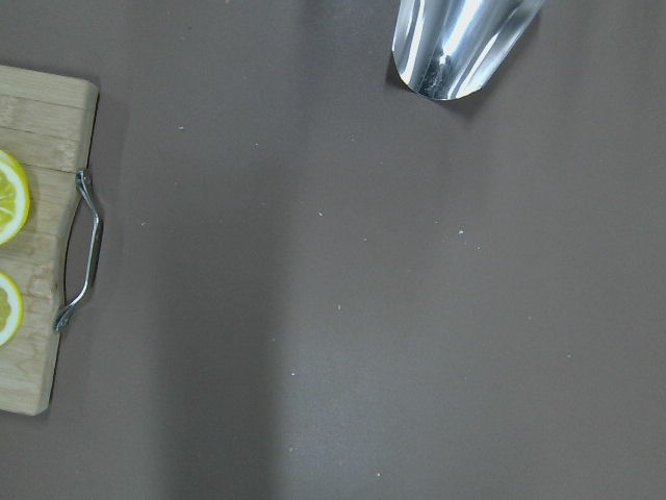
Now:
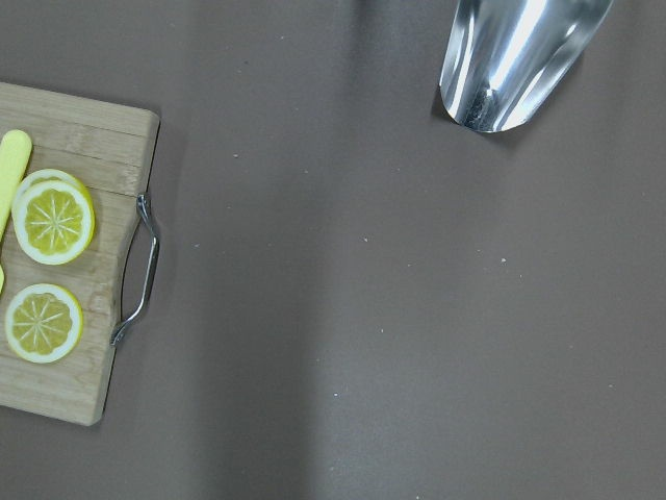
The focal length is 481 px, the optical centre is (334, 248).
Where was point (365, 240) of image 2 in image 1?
[320, 214]
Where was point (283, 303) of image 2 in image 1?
[236, 282]
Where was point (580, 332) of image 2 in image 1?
[538, 303]
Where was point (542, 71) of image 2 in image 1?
[496, 35]
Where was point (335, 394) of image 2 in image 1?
[293, 373]
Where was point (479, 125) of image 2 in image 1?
[434, 93]
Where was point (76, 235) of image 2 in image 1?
[10, 215]
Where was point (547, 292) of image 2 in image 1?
[505, 263]
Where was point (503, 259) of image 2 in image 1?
[460, 231]
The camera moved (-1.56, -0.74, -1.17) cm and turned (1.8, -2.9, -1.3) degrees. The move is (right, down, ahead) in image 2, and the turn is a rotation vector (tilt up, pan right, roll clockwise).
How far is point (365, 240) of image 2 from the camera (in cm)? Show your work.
Same point in image 1: (320, 214)
Lens distortion: small
Corrected for the turn = (320, 214) rotated by (-1.8, 2.9, 1.3) degrees = (345, 229)
Parallax in x = 345 − 365 = -20 px
Pixels from centre = 345 − 334 = 11 px
Depth = (focal length × move right − pixels from centre × move ahead) / parallax = (481 × (-1.56) − 11 × (-1.17)) / (-20) = (-750.36 − (-12.87)) / (-20) = -737.49 / (-20) = 36.9 cm
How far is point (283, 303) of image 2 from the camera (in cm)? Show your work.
Same point in image 1: (236, 282)
Lens distortion: small
Corrected for the turn = (236, 282) rotated by (-1.8, 2.9, 1.3) degrees = (260, 295)
Parallax in x = 260 − 283 = -23 px
Pixels from centre = 260 − 334 = -74 px
Depth = (focal length × move right − pixels from centre × move ahead) / parallax = (481 × (-1.56) − (-74) × (-1.17)) / (-23) = (-750.36 − 86.58) / (-23) = -836.94 / (-23) = 36.4 cm
